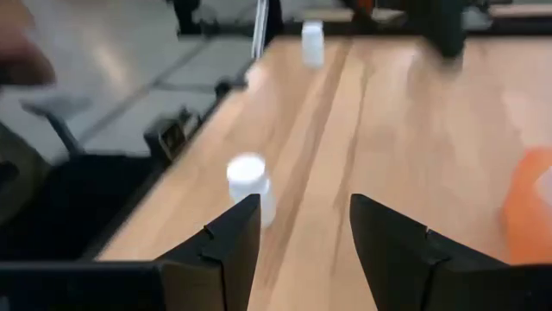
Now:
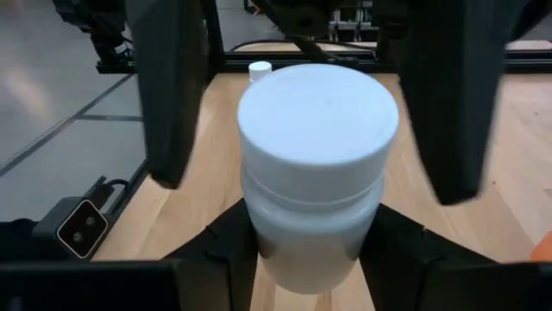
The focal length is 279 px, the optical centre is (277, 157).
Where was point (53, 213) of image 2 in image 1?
[155, 125]
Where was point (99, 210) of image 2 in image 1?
[182, 130]
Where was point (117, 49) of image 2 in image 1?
[193, 14]
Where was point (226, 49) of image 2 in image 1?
[283, 17]
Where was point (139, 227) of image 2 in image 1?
[209, 146]
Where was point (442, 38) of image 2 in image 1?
out of view
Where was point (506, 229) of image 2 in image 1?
[515, 167]
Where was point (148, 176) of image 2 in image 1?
[216, 114]
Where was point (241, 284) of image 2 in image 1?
on the gripper
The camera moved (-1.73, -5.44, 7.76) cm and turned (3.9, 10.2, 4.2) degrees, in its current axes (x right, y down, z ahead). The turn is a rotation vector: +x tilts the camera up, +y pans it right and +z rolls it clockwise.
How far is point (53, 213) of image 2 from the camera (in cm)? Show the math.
Same point in image 1: (155, 125)
Lens distortion: small
Corrected for the turn = (155, 125) rotated by (-3.9, -10.2, -4.2) degrees = (89, 154)
Shift in y = 154 - 213 = -59 px
Pixels from centre = 154 - 157 = -3 px
Depth = (focal length * move down - pixels from centre * move ahead) / shift = (279 * (-5.44) - (-3) * 7.76) / (-59) = (-1517.76 - (-23.28)) / (-59) = -1494.48 / (-59) = 25.3 cm
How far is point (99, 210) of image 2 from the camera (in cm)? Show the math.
Same point in image 1: (182, 130)
Lens distortion: small
Corrected for the turn = (182, 130) rotated by (-3.9, -10.2, -4.2) degrees = (122, 157)
Shift in y = 157 - 210 = -53 px
Pixels from centre = 157 - 157 = 0 px
Depth = (focal length * move down - pixels from centre * move ahead) / shift = (279 * (-5.44) - 0 * 7.76) / (-53) = (-1517.76 - 0) / (-53) = -1517.76 / (-53) = 28.6 cm
